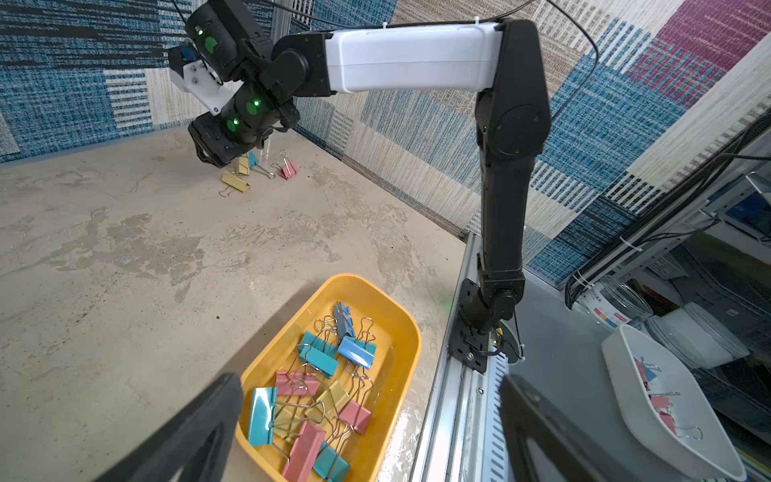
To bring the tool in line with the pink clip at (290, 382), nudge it left.
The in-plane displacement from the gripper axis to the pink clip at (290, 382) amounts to 10.0cm left and 21.1cm down.
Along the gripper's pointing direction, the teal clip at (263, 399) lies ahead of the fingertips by 12.4cm.
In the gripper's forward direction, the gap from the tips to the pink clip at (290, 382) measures 15.3cm.
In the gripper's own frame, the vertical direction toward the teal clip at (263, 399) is down.
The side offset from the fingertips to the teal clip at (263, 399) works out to 11.9cm left.
